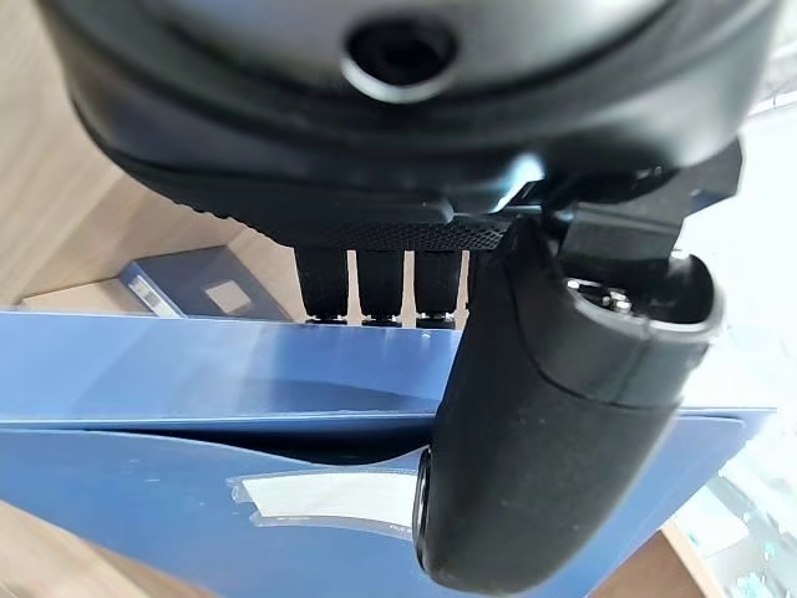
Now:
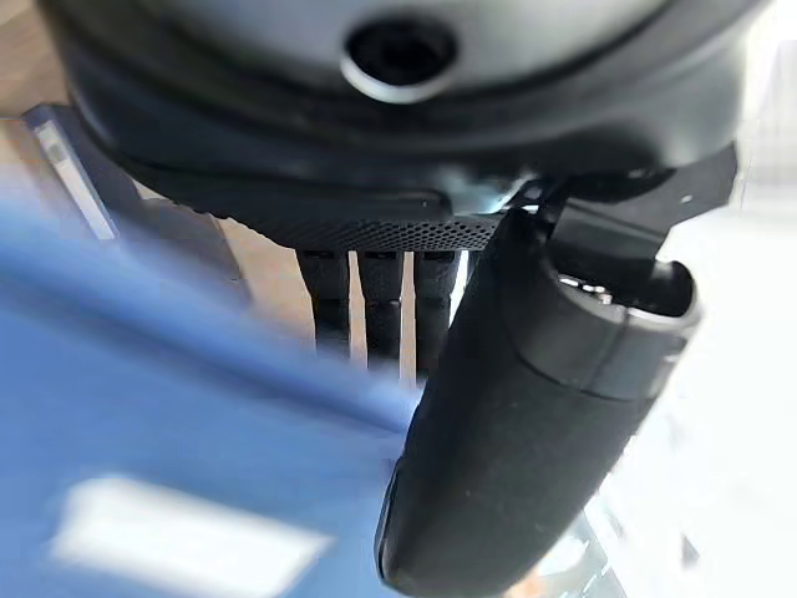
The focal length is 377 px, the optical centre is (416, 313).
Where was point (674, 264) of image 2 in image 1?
on the gripper
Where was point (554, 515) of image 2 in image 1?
on the gripper
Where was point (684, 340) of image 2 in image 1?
on the gripper
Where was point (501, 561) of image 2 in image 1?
on the gripper
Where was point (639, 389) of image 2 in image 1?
on the gripper
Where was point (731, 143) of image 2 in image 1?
on the gripper
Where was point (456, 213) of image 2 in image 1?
on the gripper
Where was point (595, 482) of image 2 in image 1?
on the gripper
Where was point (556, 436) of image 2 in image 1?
on the gripper
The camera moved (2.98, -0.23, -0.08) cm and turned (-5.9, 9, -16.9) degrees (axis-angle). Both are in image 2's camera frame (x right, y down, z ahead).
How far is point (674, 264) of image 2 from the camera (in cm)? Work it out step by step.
Same point in image 1: it moves with the camera, so can't triangulate
Depth by eye: about 5.9 cm
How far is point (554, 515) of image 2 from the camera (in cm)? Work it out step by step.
Same point in image 1: it moves with the camera, so can't triangulate
Depth by eye: about 7.3 cm
